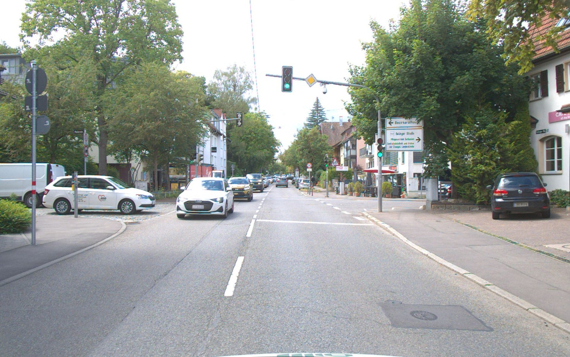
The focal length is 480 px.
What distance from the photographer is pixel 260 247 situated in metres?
10.6

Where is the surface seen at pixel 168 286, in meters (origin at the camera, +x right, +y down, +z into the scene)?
(-1.76, 1.52, 6.94)

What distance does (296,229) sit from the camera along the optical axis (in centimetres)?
1449

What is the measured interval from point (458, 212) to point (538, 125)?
5.59m

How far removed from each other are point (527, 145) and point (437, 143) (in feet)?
12.4

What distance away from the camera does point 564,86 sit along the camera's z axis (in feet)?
62.3

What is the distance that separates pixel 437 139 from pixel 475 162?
310cm

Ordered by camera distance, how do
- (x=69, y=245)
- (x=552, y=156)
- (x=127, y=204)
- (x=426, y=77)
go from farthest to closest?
(x=552, y=156), (x=426, y=77), (x=127, y=204), (x=69, y=245)

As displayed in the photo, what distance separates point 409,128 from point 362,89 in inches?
116

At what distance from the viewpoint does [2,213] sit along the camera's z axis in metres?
12.4

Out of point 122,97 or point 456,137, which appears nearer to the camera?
point 456,137

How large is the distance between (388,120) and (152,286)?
15853 mm

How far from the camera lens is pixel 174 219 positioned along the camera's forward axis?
17011mm

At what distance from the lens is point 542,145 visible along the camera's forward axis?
2058cm

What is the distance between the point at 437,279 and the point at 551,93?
1550 cm

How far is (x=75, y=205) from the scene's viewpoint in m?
18.6

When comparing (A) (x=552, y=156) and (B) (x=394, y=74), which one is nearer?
(B) (x=394, y=74)

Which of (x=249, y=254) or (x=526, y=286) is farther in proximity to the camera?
(x=249, y=254)

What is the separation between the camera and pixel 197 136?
105ft

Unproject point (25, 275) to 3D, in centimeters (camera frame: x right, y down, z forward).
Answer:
(-429, 154, 780)

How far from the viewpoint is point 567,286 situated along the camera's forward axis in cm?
697

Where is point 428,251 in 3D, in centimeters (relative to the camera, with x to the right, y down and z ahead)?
(307, 160, 1057)

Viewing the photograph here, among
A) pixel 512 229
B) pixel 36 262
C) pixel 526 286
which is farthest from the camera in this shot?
pixel 512 229
